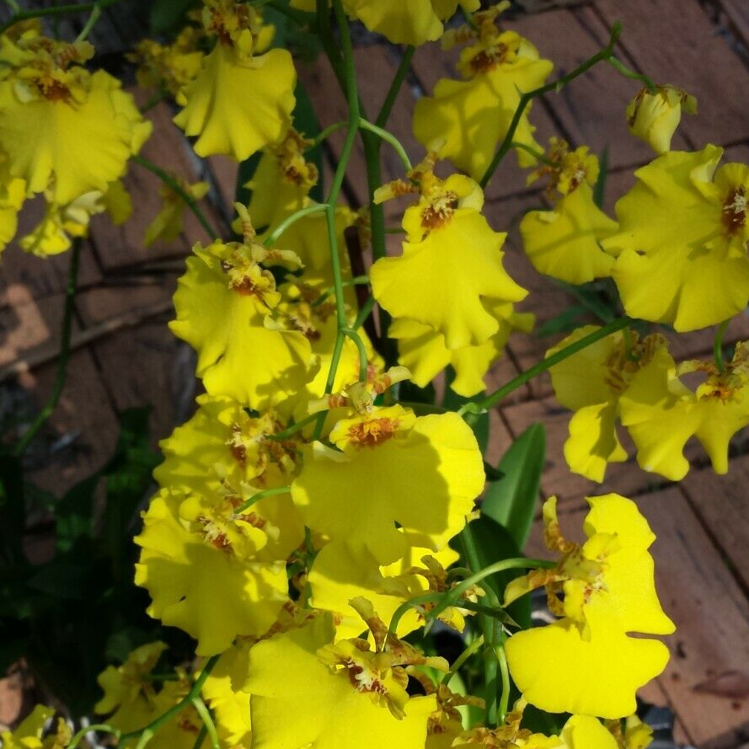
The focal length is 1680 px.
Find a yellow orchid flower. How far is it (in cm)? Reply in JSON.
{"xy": [595, 617], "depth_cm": 38.8}
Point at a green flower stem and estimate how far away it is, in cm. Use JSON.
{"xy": [339, 173], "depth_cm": 39.1}
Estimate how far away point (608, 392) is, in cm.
44.1
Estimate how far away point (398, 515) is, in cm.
37.9
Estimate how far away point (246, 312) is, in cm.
41.8
